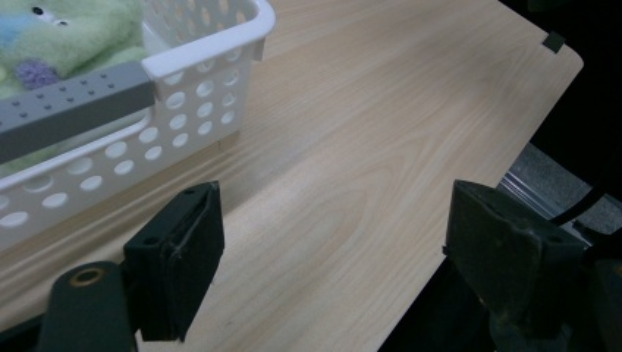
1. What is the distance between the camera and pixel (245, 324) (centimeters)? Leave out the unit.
14.9
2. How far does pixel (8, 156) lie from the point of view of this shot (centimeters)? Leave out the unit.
9.3
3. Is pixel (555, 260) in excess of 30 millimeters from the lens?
yes
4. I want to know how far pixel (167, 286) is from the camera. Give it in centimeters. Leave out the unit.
6.5
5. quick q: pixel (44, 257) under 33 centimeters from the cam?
yes
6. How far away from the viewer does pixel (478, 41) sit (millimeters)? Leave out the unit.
351
